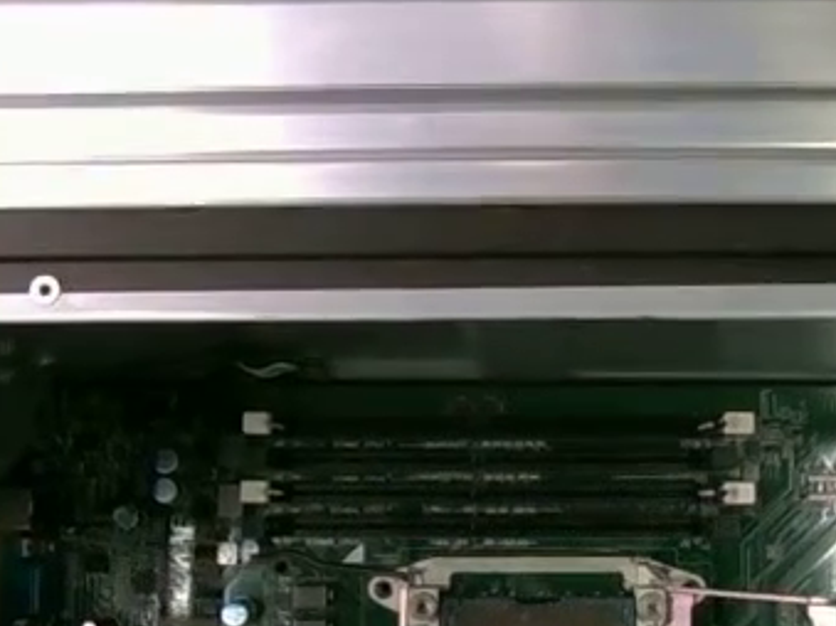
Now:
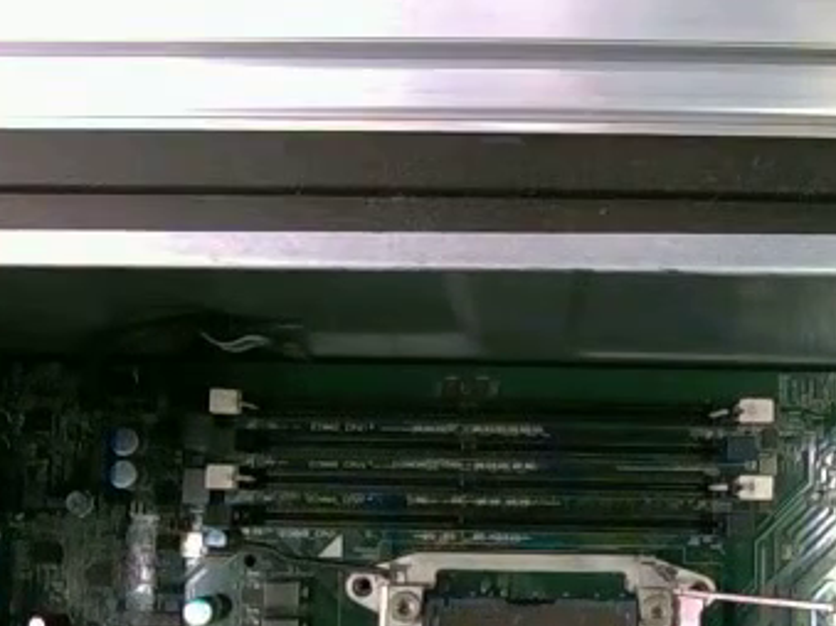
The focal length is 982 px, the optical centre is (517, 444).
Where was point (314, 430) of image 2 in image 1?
[337, 447]
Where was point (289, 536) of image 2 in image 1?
[315, 544]
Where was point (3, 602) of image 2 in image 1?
[58, 608]
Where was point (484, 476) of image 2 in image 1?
[493, 487]
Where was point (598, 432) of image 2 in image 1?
[595, 445]
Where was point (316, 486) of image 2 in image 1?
[339, 498]
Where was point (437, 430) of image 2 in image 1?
[449, 445]
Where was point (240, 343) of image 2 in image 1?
[270, 370]
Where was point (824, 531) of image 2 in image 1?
[804, 531]
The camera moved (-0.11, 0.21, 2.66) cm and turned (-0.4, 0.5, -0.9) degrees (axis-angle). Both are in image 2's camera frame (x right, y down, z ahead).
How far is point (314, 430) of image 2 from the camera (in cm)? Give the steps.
Same point in image 1: (337, 447)
Lens distortion: small
Corrected for the turn = (337, 447) rotated by (0.4, -0.5, 0.9) degrees = (328, 437)
Disparity in x = 328 - 314 = 14 px
Pixels from centre = 328 - 517 = -189 px
Depth = (focal length * move right - pixels from centre * move ahead) / disparity = (982 * (-0.11) - (-189) * 2.66) / 14 = (-108.02 - (-502.74)) / 14 = 394.72 / 14 = 28.2 cm
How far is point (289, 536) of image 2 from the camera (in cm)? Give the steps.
Same point in image 1: (315, 544)
Lens distortion: small
Corrected for the turn = (315, 544) rotated by (0.4, -0.5, 0.9) degrees = (305, 534)
Disparity in x = 305 - 289 = 16 px
Pixels from centre = 305 - 517 = -212 px
Depth = (focal length * move right - pixels from centre * move ahead) / disparity = (982 * (-0.11) - (-212) * 2.66) / 16 = (-108.02 - (-563.92)) / 16 = 455.9 / 16 = 28.5 cm
